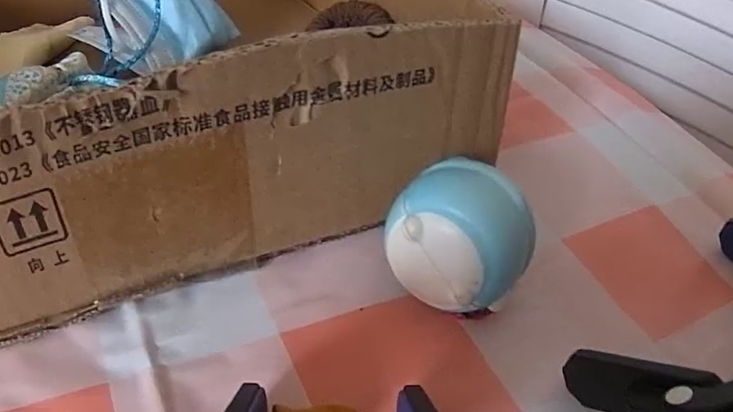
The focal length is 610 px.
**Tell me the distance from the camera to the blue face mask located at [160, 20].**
26.8 centimetres

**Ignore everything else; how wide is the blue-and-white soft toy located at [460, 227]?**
4.3 centimetres

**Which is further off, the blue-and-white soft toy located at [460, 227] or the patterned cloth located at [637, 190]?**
the patterned cloth

